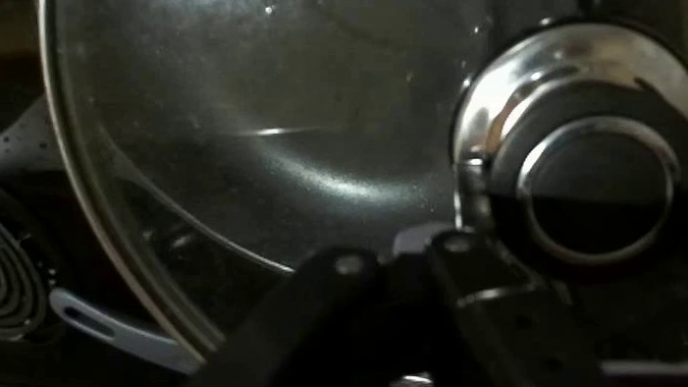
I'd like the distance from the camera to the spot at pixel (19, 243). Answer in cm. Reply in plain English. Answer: Roughly 60 centimetres from the viewpoint.
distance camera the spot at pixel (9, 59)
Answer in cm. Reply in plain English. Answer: I'd estimate 51 centimetres.
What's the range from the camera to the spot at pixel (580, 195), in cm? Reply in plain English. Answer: About 14 centimetres.
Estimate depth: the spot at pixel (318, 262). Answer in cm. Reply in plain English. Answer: It's 12 centimetres away.
